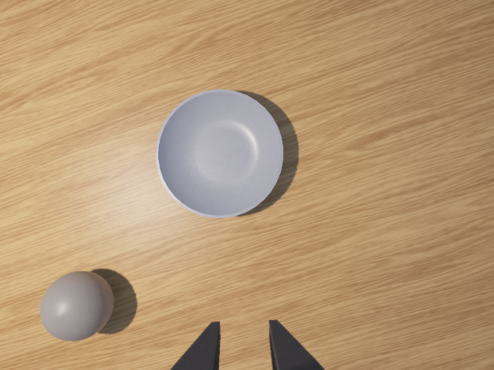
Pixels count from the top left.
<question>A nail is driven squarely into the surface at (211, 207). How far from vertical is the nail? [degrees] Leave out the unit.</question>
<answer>47</answer>
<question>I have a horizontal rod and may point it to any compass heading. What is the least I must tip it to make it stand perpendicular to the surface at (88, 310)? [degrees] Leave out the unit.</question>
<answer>43</answer>
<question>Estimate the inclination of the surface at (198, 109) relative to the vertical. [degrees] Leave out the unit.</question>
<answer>48</answer>
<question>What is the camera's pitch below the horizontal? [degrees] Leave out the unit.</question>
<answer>85</answer>
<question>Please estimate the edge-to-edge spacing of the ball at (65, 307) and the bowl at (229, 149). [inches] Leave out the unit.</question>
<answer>4.7</answer>
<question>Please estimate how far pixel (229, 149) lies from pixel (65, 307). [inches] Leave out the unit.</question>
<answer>9.3</answer>
